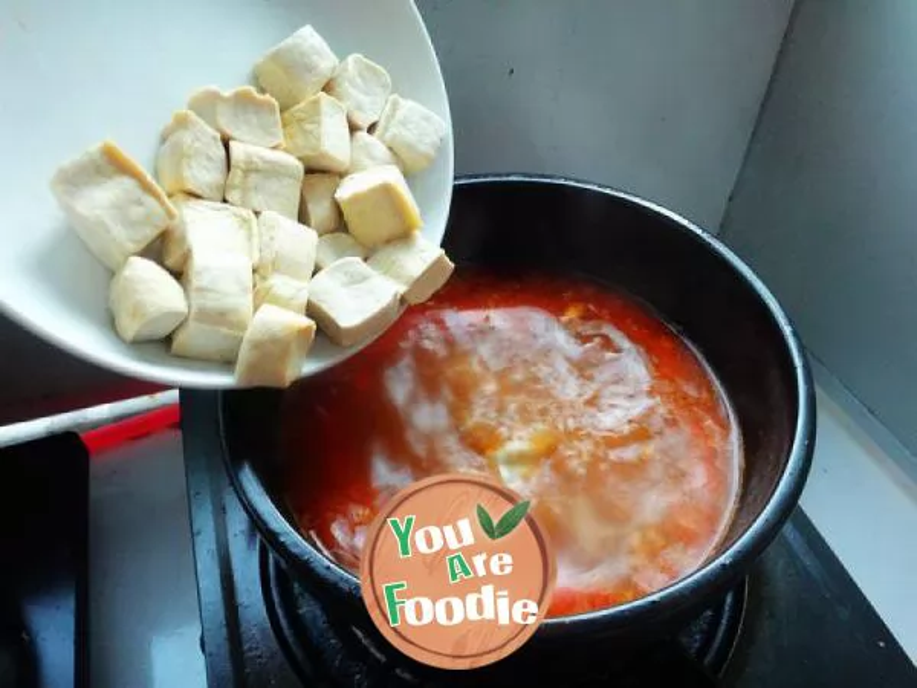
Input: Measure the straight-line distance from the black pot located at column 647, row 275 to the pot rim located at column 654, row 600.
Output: about 24.1 cm
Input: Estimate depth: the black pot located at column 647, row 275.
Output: about 75.8 cm
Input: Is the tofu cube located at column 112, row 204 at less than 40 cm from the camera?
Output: nope
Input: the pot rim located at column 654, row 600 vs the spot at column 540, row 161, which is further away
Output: the spot at column 540, row 161
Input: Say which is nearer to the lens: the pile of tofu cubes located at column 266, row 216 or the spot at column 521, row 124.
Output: the pile of tofu cubes located at column 266, row 216
